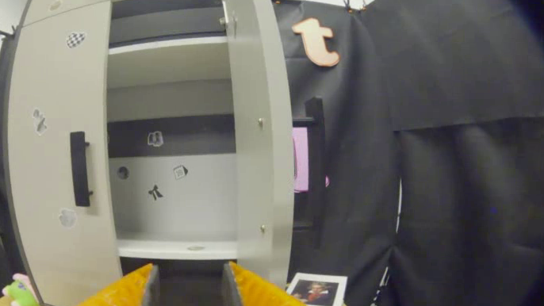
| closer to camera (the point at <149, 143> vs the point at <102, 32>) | The point at <102, 32> |
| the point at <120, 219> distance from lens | 65 cm |
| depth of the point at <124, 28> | 50 cm |
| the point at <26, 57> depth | 31 cm |
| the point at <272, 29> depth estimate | 18 cm |
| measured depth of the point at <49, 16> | 33 cm |
